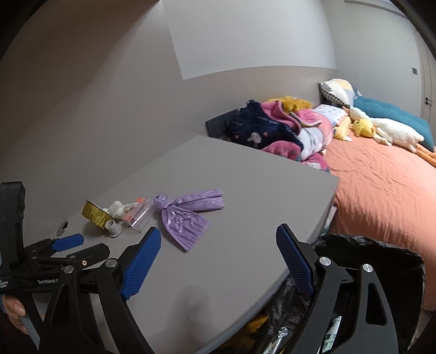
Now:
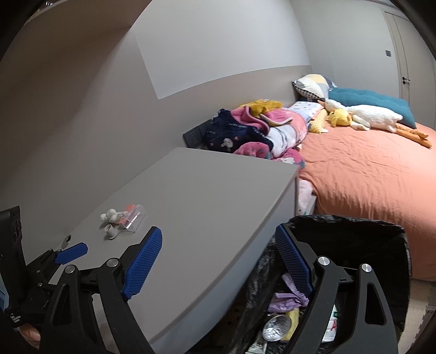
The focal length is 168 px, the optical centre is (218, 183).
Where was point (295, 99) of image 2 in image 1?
[319, 102]
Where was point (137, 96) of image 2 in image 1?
[159, 73]
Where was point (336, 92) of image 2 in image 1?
[361, 101]
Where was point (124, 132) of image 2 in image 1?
[140, 111]
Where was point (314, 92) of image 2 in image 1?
[339, 98]
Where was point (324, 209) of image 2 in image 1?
[342, 222]
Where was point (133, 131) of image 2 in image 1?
[150, 112]
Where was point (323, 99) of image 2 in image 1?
[348, 106]
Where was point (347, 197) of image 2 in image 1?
[367, 213]
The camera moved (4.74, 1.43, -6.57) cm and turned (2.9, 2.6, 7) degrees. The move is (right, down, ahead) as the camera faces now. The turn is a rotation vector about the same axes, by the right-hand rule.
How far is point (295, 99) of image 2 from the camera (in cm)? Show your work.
Same point in image 1: (319, 102)
Lens distortion: too large to triangulate
Depth ≈ 146.4 cm
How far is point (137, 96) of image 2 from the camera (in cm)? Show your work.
Same point in image 1: (159, 73)
Lens distortion: too large to triangulate
Depth ≈ 49.4 cm
